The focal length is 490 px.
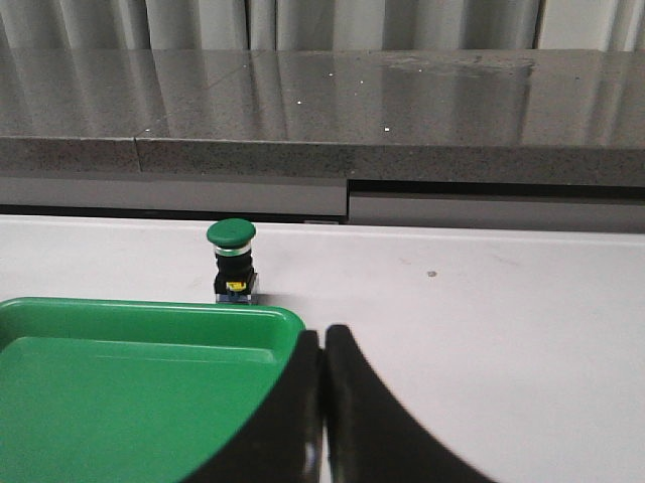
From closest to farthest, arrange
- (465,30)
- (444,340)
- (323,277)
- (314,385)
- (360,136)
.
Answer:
(314,385)
(444,340)
(323,277)
(360,136)
(465,30)

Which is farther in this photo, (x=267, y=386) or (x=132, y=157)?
(x=132, y=157)

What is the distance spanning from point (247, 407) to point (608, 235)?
41.3 cm

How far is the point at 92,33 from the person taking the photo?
3.978ft

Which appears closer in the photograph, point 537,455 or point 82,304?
point 537,455

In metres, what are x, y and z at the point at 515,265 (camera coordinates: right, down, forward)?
(0.187, 0.034, 0.476)

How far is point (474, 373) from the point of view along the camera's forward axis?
0.353m

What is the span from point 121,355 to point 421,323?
0.233m

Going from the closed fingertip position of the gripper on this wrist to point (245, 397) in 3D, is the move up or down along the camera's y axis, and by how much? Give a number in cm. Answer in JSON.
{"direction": "down", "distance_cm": 8.1}

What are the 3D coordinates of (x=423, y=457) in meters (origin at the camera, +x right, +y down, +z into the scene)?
(0.014, 0.030, 0.065)

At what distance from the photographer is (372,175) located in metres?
0.513

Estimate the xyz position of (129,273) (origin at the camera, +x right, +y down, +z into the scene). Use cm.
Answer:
(-18.2, 4.2, 47.8)

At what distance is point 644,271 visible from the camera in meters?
0.465

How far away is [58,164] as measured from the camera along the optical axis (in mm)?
546

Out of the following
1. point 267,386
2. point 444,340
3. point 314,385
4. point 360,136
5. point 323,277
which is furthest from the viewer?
point 360,136

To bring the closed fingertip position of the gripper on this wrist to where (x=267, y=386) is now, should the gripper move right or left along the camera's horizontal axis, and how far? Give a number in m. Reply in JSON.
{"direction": "left", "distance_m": 0.039}

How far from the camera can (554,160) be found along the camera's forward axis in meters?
0.484

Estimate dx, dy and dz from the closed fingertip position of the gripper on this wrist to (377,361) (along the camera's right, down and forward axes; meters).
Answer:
(0.040, 0.065, 0.248)

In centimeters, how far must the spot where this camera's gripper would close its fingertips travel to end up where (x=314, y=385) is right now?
3.1

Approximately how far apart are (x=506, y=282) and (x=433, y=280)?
0.064 metres

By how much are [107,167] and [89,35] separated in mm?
846

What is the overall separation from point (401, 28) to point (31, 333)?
1.014m

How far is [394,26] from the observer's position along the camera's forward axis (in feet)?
3.708

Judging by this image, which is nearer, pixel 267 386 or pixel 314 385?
pixel 314 385

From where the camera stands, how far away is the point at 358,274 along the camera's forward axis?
46.7 centimetres

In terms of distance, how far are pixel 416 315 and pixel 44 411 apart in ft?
0.910

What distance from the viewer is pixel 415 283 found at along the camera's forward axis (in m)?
0.452
